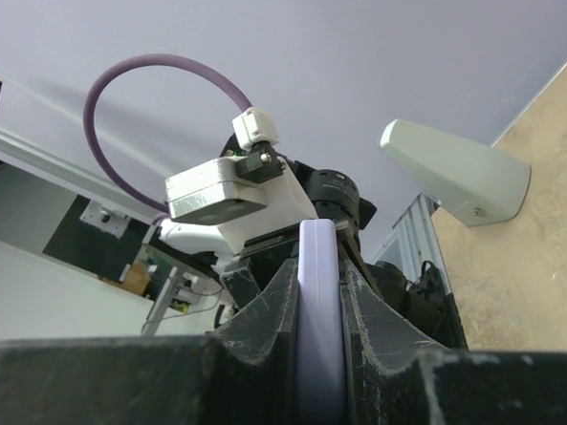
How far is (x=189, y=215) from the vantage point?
22.3 cm

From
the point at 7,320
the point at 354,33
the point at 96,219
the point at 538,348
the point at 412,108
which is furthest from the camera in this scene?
the point at 7,320

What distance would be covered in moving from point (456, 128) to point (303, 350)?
2.310 ft

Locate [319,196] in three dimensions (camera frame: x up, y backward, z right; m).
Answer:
(0.012, -0.315, 0.028)

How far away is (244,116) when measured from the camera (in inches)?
8.73

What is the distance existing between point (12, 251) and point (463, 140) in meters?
3.35

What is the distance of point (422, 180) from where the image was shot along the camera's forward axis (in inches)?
22.18

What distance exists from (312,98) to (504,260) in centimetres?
42.7

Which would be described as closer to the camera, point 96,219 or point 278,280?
point 278,280

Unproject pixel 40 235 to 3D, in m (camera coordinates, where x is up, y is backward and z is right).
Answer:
(-0.170, -3.225, -1.776)

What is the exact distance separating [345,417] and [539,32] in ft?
2.31

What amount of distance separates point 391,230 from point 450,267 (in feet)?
0.82

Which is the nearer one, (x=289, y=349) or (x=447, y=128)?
(x=289, y=349)

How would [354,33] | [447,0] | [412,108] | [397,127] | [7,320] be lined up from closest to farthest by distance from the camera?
[397,127], [447,0], [354,33], [412,108], [7,320]

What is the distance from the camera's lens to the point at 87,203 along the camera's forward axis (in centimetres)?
124.8

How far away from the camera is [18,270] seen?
3.03 metres

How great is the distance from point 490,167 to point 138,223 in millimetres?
1038

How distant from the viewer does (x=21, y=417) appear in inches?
1.28

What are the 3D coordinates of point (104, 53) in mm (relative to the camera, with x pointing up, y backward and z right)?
(305, -834, -341)

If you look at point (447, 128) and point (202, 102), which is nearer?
point (447, 128)

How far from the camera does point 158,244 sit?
1.797 feet

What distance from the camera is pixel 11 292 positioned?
2935 millimetres

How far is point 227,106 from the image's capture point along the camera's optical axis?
82.1cm
